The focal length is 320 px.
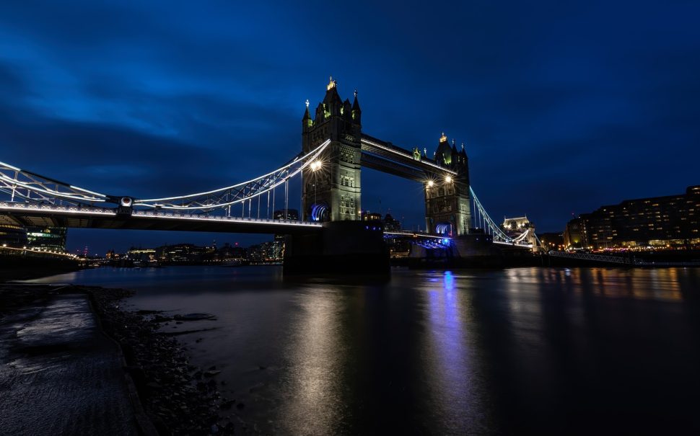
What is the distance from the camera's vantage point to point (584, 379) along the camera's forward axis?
5762 mm

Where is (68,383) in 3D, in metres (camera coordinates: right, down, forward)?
(-3.83, 2.26, 4.39)

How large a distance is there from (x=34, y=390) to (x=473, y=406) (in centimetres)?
592

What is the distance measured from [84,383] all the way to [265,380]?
2648mm

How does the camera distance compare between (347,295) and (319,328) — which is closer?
(319,328)

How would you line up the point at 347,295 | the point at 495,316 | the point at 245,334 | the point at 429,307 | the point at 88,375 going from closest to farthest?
the point at 88,375, the point at 245,334, the point at 495,316, the point at 429,307, the point at 347,295

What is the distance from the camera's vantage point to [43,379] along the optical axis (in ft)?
15.1

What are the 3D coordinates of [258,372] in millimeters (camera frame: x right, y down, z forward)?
(-1785, 3034, 6316)

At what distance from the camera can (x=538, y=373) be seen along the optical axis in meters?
6.05

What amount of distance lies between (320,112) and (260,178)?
50.9 ft

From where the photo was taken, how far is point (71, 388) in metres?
4.18

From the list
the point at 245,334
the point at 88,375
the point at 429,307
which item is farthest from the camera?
the point at 429,307

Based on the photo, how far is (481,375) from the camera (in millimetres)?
6051

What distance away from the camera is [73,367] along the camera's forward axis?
506 cm

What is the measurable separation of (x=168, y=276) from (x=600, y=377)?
72.0m

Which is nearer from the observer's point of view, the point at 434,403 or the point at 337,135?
the point at 434,403

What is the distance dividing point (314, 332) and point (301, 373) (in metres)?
3.79

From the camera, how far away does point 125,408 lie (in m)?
3.56

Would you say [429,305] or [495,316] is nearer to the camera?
[495,316]

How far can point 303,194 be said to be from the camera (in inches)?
2186

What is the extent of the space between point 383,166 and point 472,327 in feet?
185

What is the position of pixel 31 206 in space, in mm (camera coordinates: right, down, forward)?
(-32207, -1167, 32656)

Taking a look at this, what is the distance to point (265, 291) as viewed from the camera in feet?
83.0
